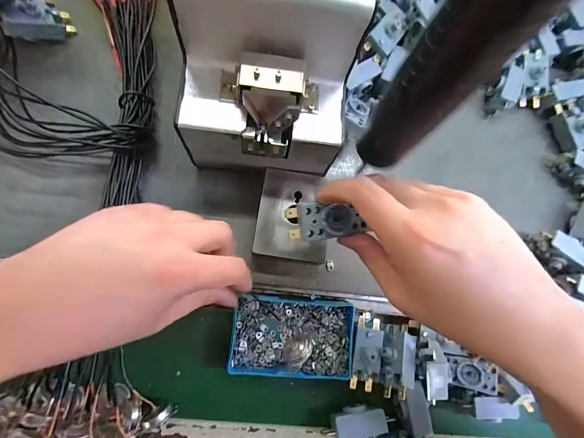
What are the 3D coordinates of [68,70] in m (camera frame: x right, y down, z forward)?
(-0.225, -0.149, 0.300)

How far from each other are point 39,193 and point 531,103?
0.534 m

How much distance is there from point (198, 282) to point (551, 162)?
1.313ft

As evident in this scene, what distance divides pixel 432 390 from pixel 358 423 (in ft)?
0.254

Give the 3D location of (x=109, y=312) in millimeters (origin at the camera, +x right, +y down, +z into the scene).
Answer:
(-96, 49, 157)

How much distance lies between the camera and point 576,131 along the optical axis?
329mm

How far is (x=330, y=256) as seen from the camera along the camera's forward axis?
0.954 ft

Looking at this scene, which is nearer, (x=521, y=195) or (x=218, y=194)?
(x=218, y=194)

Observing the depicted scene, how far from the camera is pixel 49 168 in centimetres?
27.9

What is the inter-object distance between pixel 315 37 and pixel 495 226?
0.176m

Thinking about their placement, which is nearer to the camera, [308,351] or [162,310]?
[162,310]

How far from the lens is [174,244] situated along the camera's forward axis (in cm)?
17.3

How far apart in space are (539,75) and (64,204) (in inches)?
20.48

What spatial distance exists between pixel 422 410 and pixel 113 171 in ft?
1.172

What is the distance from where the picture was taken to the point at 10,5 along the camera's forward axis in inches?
10.44

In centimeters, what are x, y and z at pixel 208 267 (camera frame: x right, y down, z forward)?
(-5.0, 2.9, 17.9)

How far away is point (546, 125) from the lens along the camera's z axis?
35.2cm

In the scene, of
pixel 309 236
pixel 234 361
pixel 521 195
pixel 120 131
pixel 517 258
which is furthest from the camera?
pixel 521 195

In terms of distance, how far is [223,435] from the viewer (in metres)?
0.275

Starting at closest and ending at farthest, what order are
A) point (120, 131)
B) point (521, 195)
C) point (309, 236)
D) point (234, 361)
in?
point (309, 236) → point (120, 131) → point (234, 361) → point (521, 195)

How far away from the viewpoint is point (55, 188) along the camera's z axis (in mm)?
284

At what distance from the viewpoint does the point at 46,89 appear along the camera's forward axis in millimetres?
291
